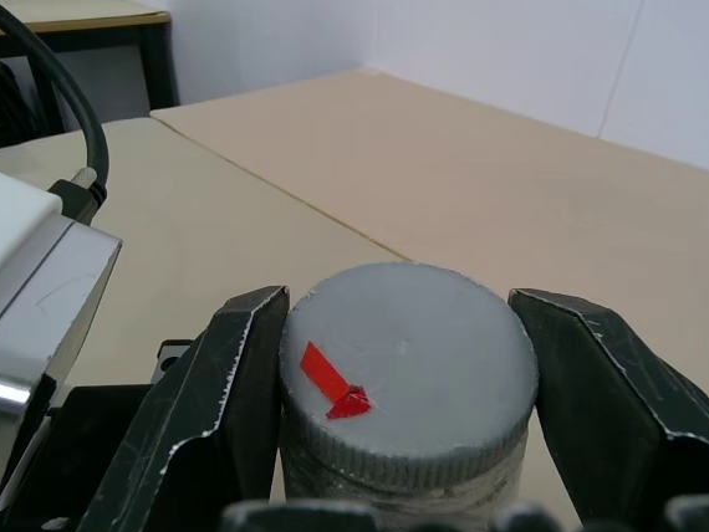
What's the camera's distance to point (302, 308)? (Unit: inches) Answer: That's 3.6 in.
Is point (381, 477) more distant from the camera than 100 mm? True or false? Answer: false
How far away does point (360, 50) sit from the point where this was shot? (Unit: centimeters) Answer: Around 81.6 cm.
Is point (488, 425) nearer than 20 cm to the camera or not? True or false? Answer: true
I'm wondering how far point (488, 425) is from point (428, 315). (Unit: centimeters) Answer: I get 2.4 cm.
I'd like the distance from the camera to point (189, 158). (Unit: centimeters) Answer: Approximately 50.8 cm.
